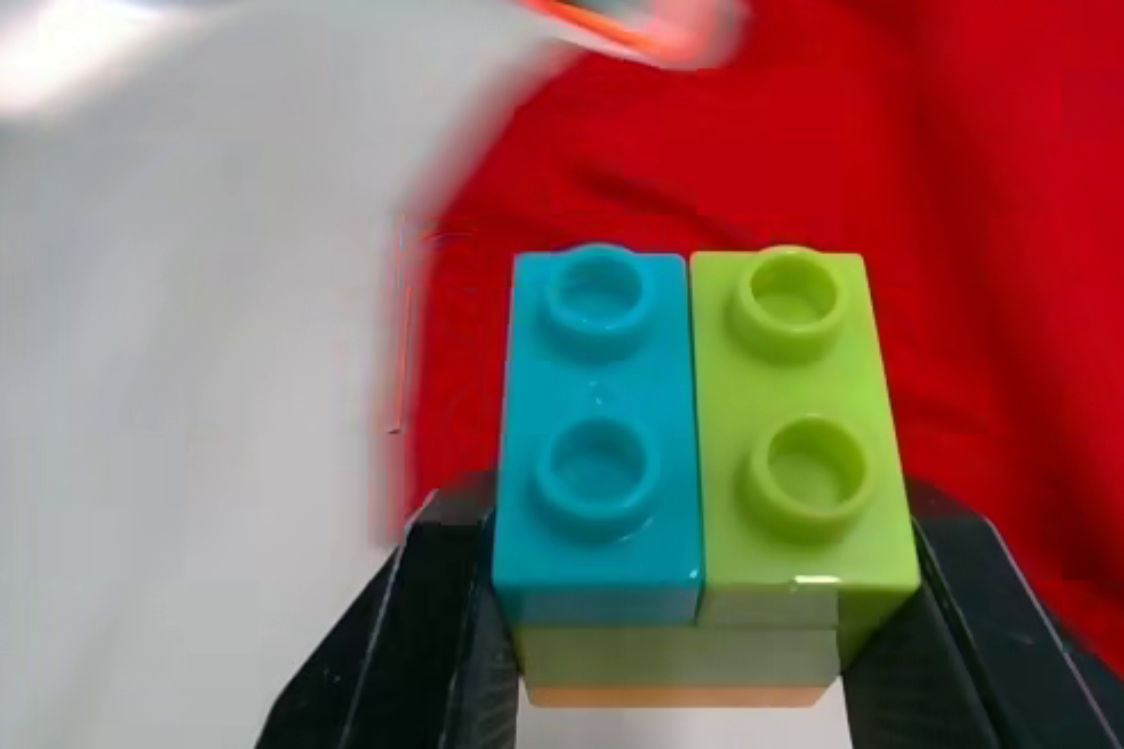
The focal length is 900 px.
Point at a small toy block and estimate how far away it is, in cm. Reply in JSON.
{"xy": [601, 544], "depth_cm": 7.0}
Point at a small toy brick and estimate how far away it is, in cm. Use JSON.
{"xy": [556, 654], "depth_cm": 8.2}
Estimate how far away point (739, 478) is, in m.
0.07
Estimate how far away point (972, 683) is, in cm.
6.1
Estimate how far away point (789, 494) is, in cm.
7.2
